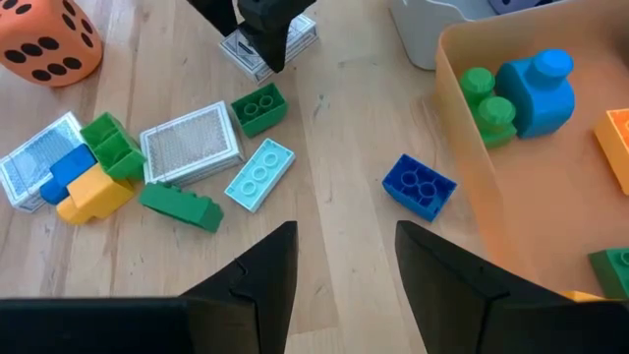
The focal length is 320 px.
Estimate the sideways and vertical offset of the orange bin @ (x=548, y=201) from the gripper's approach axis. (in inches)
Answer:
right 6.8 and down 1.9
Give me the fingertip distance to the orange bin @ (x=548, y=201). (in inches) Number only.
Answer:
8.7
